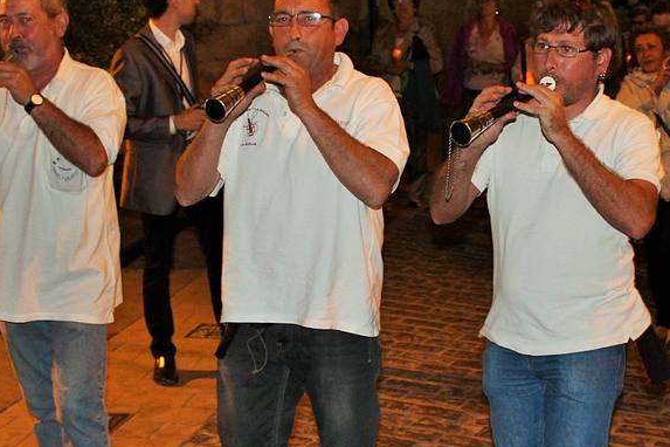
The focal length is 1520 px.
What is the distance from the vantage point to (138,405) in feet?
26.3

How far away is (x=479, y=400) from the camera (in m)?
8.04

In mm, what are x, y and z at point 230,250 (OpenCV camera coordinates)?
(-336, 91, 5021)

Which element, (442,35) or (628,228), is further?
(442,35)

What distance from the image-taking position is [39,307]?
5.53 meters

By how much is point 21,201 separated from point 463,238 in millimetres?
7698

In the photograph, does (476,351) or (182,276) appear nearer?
(476,351)

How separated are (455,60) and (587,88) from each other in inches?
434

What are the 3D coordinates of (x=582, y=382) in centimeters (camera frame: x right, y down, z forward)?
(75, 48, 453)

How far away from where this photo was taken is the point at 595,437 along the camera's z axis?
4.55m

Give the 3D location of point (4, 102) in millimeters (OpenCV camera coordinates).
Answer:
(-1193, -436, 5711)

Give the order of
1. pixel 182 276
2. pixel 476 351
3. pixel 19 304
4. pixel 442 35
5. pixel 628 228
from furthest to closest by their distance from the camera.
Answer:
pixel 442 35
pixel 182 276
pixel 476 351
pixel 19 304
pixel 628 228

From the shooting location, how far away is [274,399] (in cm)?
512

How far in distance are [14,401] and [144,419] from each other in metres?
0.78

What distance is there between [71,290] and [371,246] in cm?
122

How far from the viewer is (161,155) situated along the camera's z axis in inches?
334

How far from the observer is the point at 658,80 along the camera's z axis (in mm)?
8854

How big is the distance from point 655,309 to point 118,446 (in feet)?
12.4

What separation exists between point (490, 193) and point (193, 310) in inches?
222

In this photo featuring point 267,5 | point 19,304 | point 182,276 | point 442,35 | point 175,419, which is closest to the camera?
point 19,304

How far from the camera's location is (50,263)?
18.2ft

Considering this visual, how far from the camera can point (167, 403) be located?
8.04 meters

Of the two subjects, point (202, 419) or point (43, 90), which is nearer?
point (43, 90)
